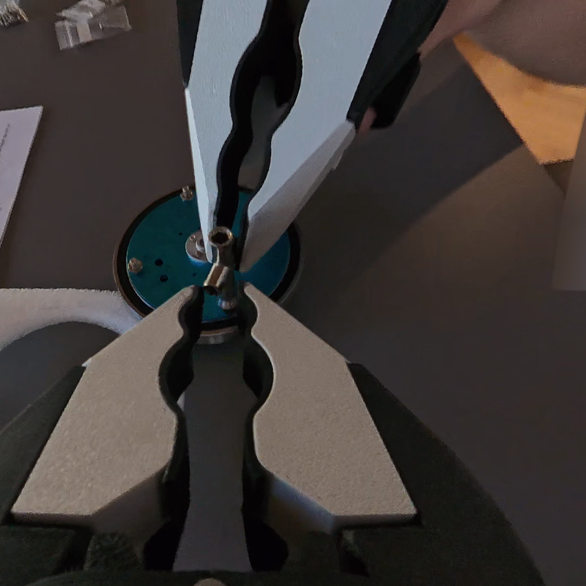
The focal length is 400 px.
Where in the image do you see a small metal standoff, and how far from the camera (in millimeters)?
(216, 279), 147 millimeters

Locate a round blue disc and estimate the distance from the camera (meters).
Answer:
(159, 255), 0.189 meters

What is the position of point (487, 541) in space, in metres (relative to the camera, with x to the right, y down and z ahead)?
(0.028, 0.038, 0.063)

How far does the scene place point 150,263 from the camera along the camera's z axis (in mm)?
187

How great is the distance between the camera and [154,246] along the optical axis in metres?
0.191

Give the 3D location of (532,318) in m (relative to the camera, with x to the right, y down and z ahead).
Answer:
(0.111, 0.014, 0.215)

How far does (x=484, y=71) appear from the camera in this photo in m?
2.363

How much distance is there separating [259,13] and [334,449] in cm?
14.2

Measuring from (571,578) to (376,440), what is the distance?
13.6 cm

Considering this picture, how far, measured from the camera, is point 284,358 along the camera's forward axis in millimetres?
98

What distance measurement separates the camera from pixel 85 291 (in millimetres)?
194

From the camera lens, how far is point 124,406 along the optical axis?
78 millimetres

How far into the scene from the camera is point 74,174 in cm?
25.6

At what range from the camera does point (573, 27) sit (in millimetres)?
247

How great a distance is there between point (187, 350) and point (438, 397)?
131 millimetres

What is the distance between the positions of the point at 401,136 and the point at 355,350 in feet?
0.512
